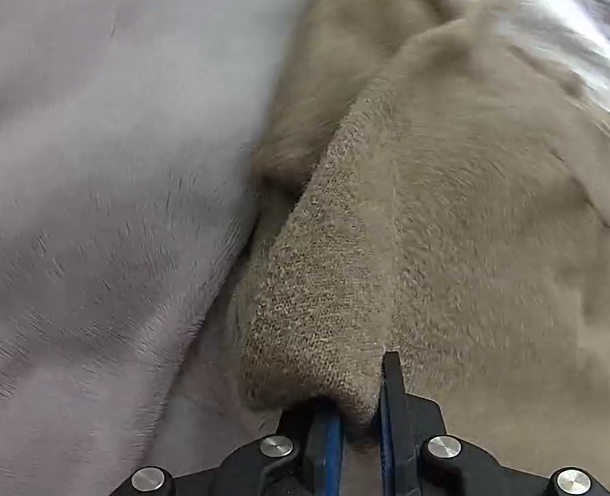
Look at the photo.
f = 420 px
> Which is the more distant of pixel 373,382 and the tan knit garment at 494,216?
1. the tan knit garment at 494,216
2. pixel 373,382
1. the tan knit garment at 494,216
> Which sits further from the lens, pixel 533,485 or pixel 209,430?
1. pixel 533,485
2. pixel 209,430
2. pixel 209,430
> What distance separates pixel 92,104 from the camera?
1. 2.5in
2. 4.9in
2. 4.9in
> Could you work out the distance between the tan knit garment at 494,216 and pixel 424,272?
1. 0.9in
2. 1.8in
2. 1.8in
